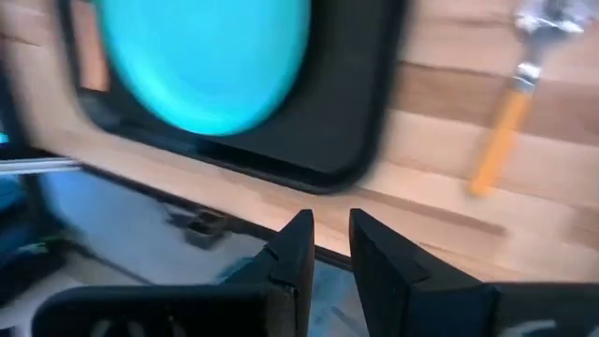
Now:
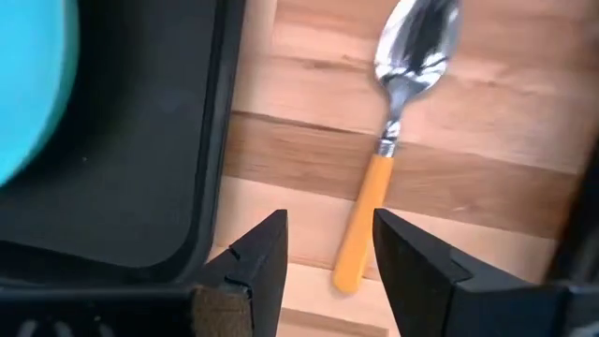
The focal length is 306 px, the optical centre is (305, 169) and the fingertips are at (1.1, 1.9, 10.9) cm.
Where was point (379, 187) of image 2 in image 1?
[515, 117]
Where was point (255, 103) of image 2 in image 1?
[418, 55]
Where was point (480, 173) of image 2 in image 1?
out of view
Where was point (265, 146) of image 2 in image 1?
[422, 87]
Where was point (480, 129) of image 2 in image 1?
out of view
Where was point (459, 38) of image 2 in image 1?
out of view
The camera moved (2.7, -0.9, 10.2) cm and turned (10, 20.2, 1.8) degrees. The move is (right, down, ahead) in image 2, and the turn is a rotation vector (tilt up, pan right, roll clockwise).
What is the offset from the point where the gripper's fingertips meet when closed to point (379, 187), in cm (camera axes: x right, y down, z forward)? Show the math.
Match in image 1: (515, 117)
Lens distortion: small
Corrected for the turn = (515, 117) rotated by (-10, -20.2, -1.8) degrees = (380, 171)
Disparity in y = 171 − 187 = -16 px
Pixels from centre = 171 − 169 = 2 px
Depth = (focal length × move down − pixels from centre × move ahead) ÷ disparity = (306 × (-0.9) − 2 × 10.2) ÷ (-16) = (-275.4 − 20.4) ÷ (-16) = -295.8 ÷ (-16) = 18.5 cm
Right of the camera = (x − centre x) × depth ÷ focal length = (379 − 305) × 18.5 ÷ 306 = 4.5 cm
Down from the camera = (y − centre y) × depth ÷ focal length = (187 − 169) × 18.5 ÷ 306 = 1.1 cm
From the fingertips = (right, down, depth) − fingertips = (4.5, 1.1, 18.5) − (1.1, 1.9, 10.9) = (3.4, -0.8, 7.6) cm
Between the fingers? no
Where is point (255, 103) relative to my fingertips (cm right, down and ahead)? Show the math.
Match in image 1: (418, 55)
Lens distortion: small
Corrected for the turn = (418, 55) rotated by (-10, -20.2, -1.8) degrees = (300, 116)
Disparity in x = 300 − 255 = 45 px
Pixels from centre = 300 − 305 = -5 px
Depth = (focal length × move right − pixels from centre × move ahead) ÷ disparity = (306 × 2.7 − (-5) × 10.2) ÷ 45 = (826.2 − (-51)) ÷ 45 = 877.2 ÷ 45 = 19.5 cm
Right of the camera = (x − centre x) × depth ÷ focal length = (255 − 305) × 19.5 ÷ 306 = -3.2 cm
Down from the camera = (y − centre y) × depth ÷ focal length = (103 − 169) × 19.5 ÷ 306 = -4.2 cm
From the fingertips = (right, down, depth) − fingertips = (-3.2, -4.2, 19.5) − (1.1, 1.9, 10.9) = (-4.3, -6.1, 8.6) cm
Between the fingers? no
